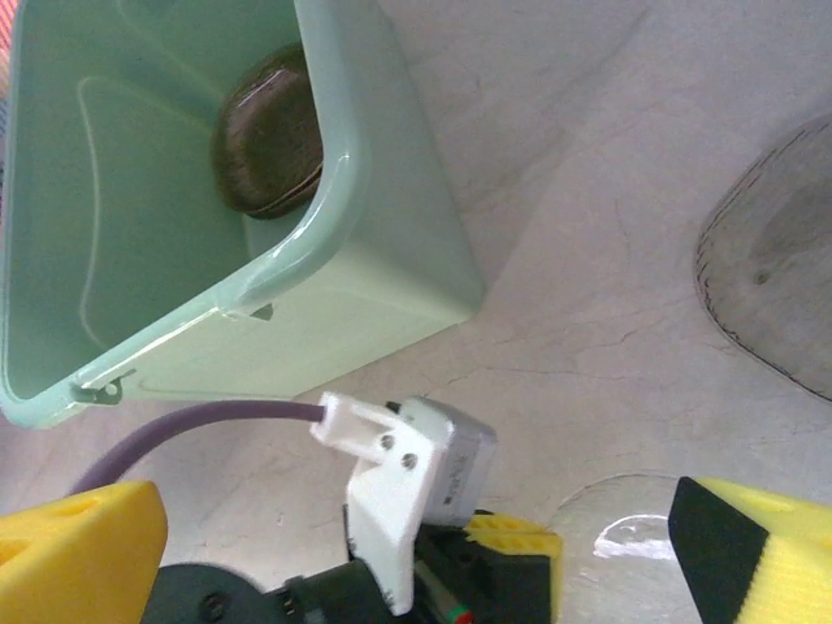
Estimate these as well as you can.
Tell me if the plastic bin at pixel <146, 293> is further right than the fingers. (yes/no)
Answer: No.
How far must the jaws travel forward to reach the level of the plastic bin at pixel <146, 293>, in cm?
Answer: Approx. 26.2 cm.
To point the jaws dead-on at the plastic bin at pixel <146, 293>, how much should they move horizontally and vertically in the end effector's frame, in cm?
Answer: Left 19.0 cm, down 7.4 cm.
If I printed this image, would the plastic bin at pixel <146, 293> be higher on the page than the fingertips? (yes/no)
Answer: Yes.
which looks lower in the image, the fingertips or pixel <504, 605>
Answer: Pixel <504, 605>.
